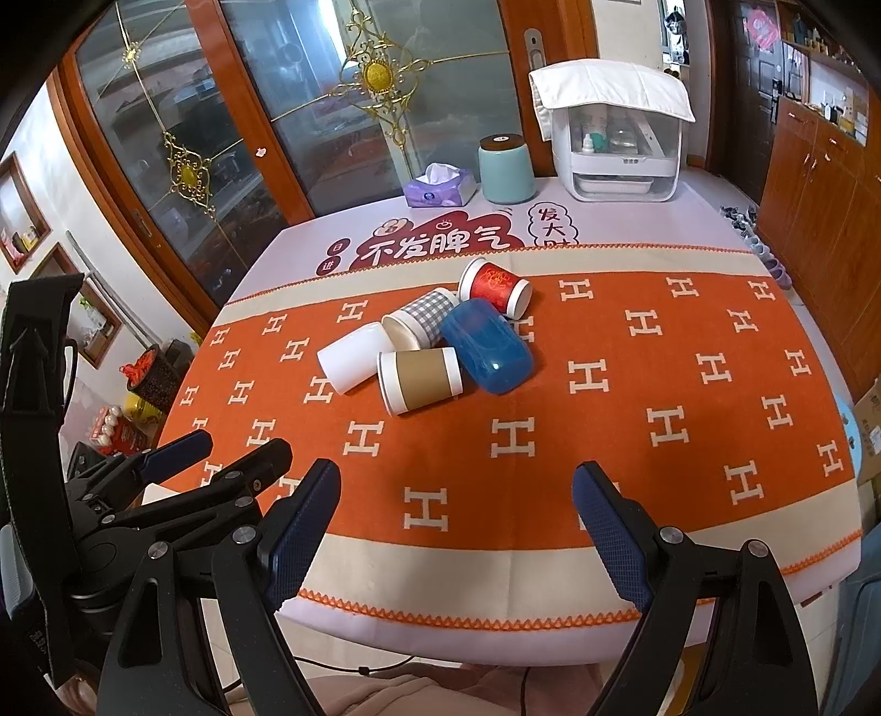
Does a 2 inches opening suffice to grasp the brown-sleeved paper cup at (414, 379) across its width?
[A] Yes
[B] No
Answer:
B
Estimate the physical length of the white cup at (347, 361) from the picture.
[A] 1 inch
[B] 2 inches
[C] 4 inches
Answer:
C
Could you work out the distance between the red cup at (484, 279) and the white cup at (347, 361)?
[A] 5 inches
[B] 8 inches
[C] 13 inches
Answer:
B
